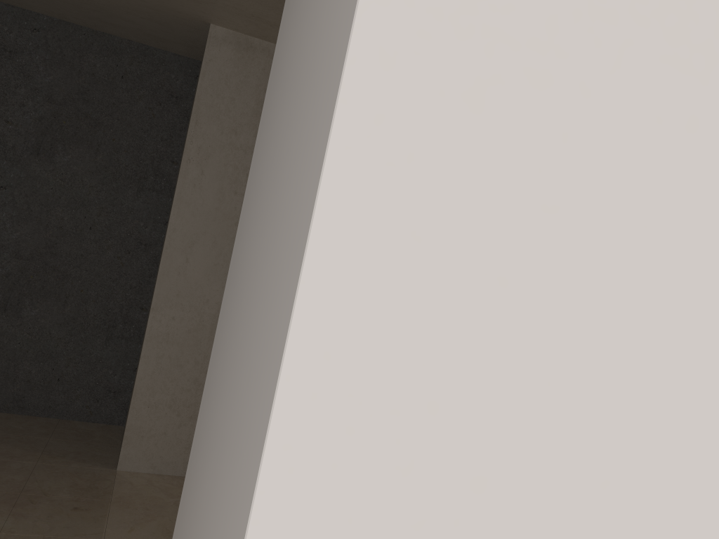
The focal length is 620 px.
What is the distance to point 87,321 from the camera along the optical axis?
4.05 m

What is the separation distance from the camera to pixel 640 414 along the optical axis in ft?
2.41

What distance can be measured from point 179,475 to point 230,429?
2.99 meters

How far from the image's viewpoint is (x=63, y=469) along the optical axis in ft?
10.7

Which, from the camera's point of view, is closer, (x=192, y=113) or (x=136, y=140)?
(x=192, y=113)

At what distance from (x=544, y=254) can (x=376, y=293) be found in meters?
0.20

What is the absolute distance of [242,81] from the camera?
3479mm

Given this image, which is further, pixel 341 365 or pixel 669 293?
pixel 669 293

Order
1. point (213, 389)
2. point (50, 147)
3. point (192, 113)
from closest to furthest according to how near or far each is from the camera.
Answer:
point (213, 389)
point (192, 113)
point (50, 147)

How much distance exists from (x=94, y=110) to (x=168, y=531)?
8.63 feet

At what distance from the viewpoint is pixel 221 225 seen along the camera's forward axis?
349 cm

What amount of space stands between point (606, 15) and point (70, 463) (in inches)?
138

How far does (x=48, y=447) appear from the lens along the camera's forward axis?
3525mm

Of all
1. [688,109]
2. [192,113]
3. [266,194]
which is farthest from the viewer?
[192,113]

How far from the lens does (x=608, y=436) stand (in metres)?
0.72

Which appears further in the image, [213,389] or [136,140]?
[136,140]

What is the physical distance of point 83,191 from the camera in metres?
4.00

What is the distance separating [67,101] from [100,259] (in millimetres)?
1017

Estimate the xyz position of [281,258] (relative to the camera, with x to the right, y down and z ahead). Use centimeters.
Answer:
(-9, -1, 70)

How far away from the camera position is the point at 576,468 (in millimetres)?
711

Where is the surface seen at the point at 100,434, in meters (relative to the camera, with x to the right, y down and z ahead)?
(-1.63, 1.04, 3.90)

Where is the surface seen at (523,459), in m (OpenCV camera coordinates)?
(0.18, 0.21, 0.69)

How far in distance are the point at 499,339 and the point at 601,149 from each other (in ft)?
0.80
